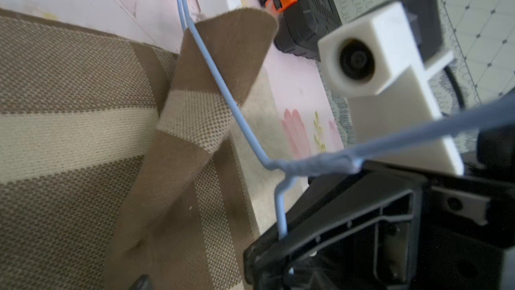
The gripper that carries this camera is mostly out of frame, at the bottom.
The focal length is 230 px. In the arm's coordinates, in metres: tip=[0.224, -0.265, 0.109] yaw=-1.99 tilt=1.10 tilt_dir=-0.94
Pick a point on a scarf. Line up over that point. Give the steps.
Scarf: at (15, 133)
Going straight down, the gripper lands at: (153, 279)
Gap right in the picture ≈ -0.082 m
Gap up in the picture ≈ 0.063 m
Picture right, in the arm's axes = (cos(yaw), sin(yaw)) = (cos(-1.99), sin(-1.99)) = (-0.407, -0.913)
Picture up, in the arm's axes = (-sin(yaw), cos(yaw)) = (0.913, -0.407)
Move = gap right · picture right + gap up · picture up = -0.082 · (-0.407, -0.913) + 0.063 · (0.913, -0.407) = (0.091, 0.049) m
New position = tip + move = (0.224, -0.265) + (0.091, 0.049) = (0.315, -0.216) m
Distance to move = √(0.091² + 0.049²) = 0.103 m
Lined up already (within 0.02 m)? 0.103 ≥ 0.02, so no
